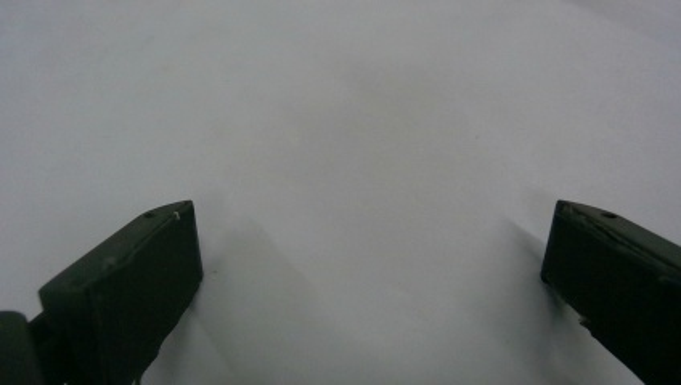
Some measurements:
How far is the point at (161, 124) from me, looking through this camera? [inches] 4.7 in
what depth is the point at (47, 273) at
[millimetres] 96 mm
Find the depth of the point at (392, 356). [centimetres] 8.7 cm
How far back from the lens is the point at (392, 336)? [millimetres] 89 mm
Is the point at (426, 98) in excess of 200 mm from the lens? no
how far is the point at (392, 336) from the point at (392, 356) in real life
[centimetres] 0.5 cm
